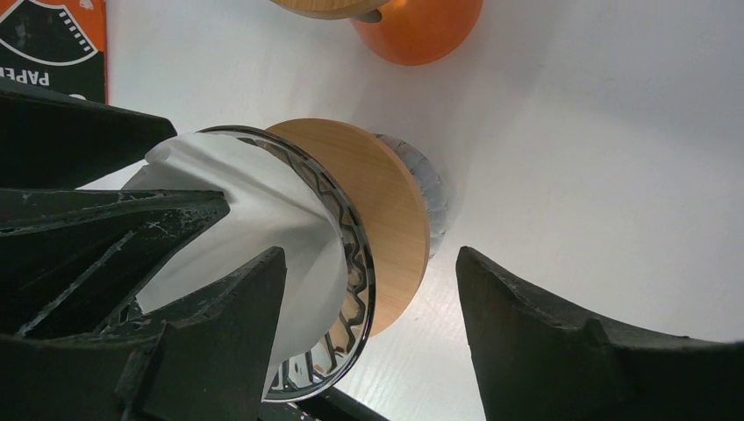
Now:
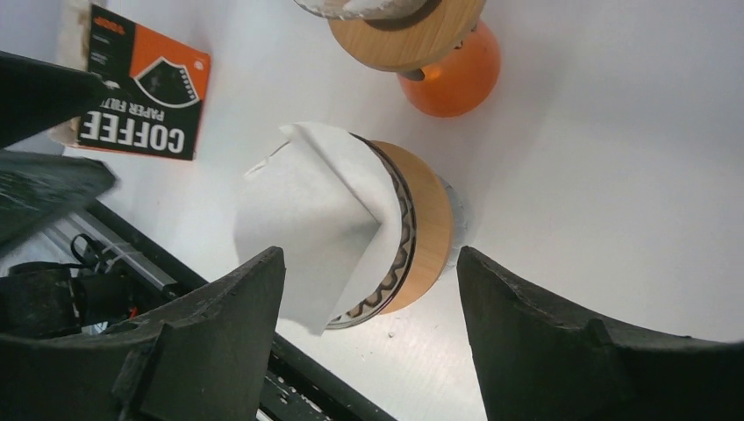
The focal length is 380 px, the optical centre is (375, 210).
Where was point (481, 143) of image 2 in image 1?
[460, 98]
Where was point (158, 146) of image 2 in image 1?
hidden
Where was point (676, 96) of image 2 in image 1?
[715, 26]
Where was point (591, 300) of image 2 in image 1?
[593, 284]
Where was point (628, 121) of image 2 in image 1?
[649, 63]
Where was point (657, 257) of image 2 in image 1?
[673, 234]
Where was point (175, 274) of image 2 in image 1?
hidden
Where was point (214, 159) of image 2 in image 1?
hidden
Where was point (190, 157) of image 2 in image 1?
hidden
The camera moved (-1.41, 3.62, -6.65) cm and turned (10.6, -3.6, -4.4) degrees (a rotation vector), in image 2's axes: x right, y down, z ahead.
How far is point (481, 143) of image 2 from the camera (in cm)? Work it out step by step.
Match in image 1: (460, 98)
Lens distortion: small
Corrected for the turn = (460, 98) rotated by (-10.6, 3.6, 4.4) degrees = (488, 178)
Shift in y = 178 - 143 = 35 px
Pixels from centre = 178 - 210 = -32 px
Depth = (focal length * move down - pixels from centre * move ahead) / shift = (380 * 3.62 - (-32) * (-6.65)) / 35 = (1375.6 - 212.8) / 35 = 1162.8 / 35 = 33.2 cm
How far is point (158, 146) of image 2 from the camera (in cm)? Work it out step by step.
Match in image 1: hidden, so can't triangulate
Estimated depth ~ 43.0 cm
